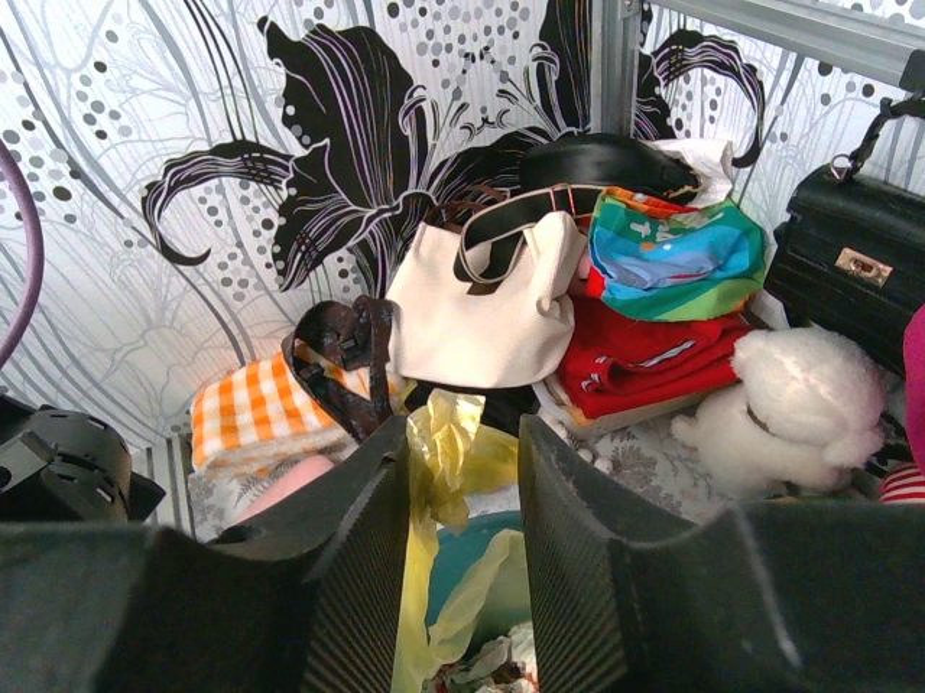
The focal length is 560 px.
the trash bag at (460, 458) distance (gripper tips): 0.017 metres.
